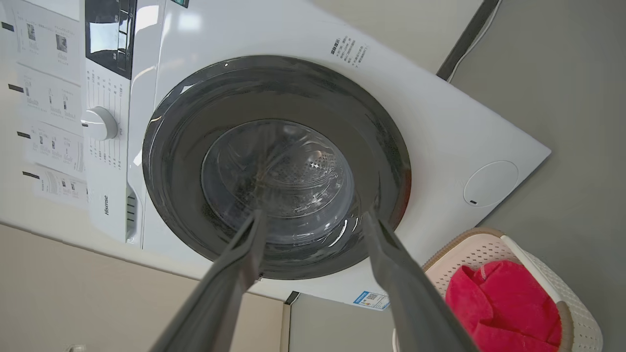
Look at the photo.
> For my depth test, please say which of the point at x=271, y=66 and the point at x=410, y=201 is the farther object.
The point at x=410, y=201.
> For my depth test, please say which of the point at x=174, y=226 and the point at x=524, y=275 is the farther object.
The point at x=174, y=226.
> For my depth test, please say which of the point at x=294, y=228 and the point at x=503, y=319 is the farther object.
The point at x=294, y=228.
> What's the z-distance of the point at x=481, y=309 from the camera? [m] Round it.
About 0.36 metres.
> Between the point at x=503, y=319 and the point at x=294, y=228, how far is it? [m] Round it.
About 0.39 metres.
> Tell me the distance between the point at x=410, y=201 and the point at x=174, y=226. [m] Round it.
About 0.46 metres.
